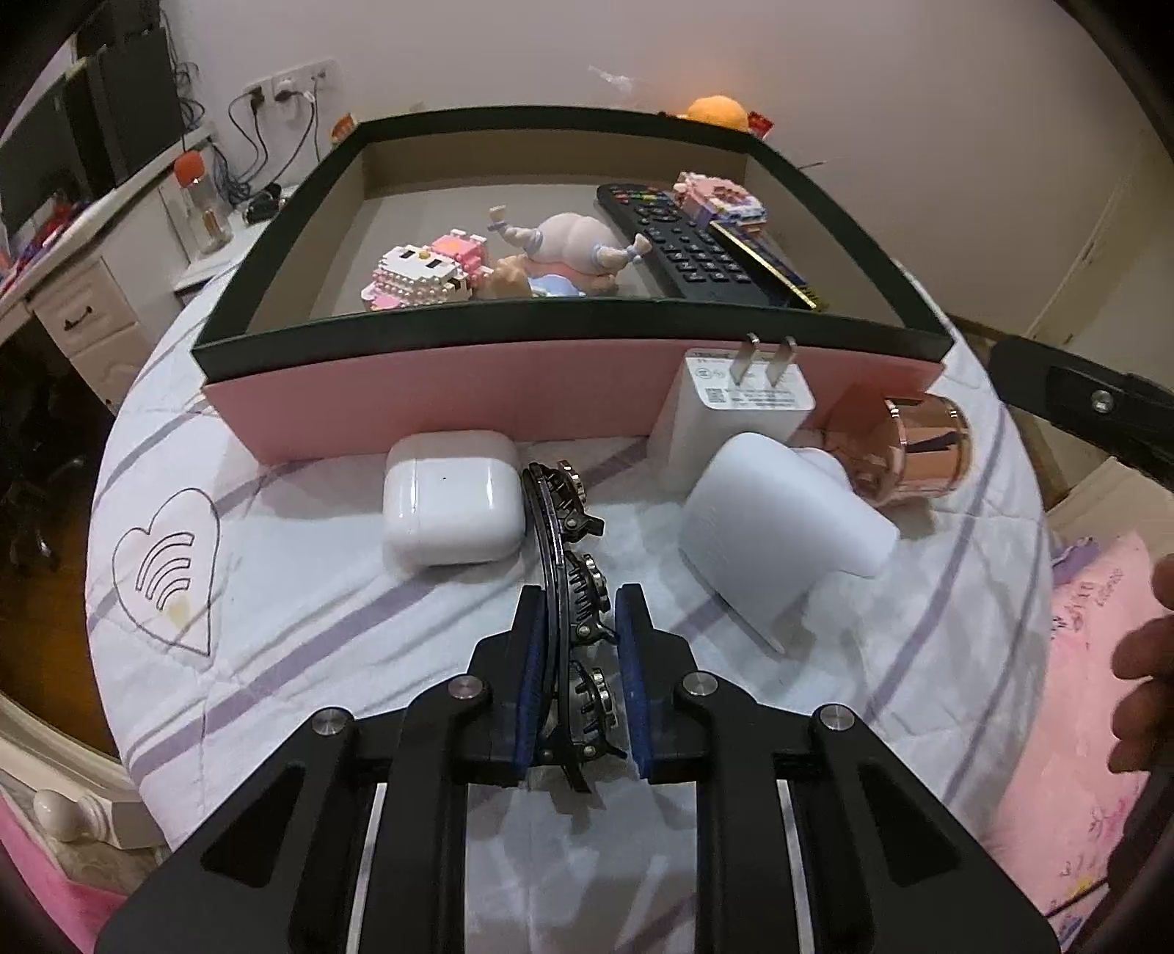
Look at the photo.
The black hair clip appears at a camera distance of 0.12 meters.
The real width of the earbud case is roughly 0.04 meters.
